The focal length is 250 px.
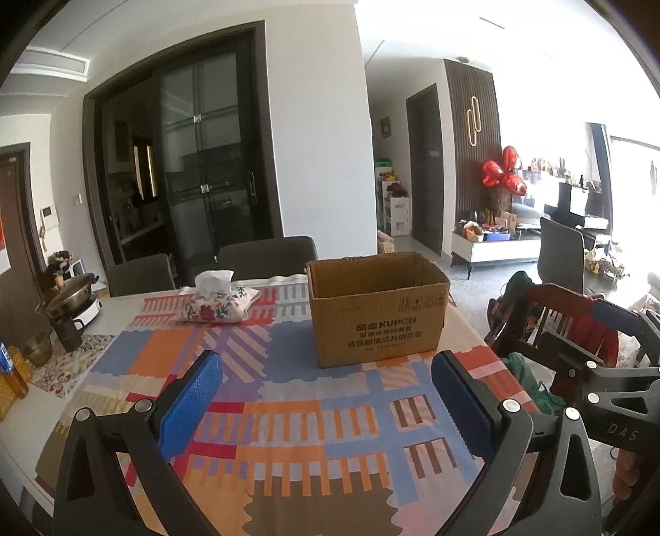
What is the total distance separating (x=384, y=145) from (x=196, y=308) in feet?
14.645

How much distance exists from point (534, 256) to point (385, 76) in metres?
2.877

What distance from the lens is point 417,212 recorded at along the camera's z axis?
3.377 meters

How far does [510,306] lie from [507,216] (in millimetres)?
2229

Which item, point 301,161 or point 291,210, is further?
point 291,210

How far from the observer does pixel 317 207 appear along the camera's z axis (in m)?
1.484

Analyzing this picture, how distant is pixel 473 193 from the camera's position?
223.3 cm

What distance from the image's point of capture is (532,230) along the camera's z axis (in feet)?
7.579

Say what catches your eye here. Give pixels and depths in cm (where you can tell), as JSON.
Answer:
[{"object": "floral tissue pouch", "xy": [219, 302], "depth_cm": 57.6}, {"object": "open brown cardboard box", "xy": [378, 307], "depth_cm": 38.0}, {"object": "cooker", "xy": [74, 298]}, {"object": "dark mug", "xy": [68, 334]}, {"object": "patterned tablecloth", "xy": [289, 412], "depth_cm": 34.7}]

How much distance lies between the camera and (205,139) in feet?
4.316

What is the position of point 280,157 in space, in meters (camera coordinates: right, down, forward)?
(-0.268, -0.715, 1.334)

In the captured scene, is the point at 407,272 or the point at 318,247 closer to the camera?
the point at 407,272

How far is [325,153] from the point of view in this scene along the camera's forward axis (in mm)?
1354

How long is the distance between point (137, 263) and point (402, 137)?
3.691m

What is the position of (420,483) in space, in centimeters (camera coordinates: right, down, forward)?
(11.4, 24.6, 21.9)

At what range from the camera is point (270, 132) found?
1.263m

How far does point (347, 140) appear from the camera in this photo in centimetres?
133.2

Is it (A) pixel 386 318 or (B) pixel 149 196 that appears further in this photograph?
(B) pixel 149 196
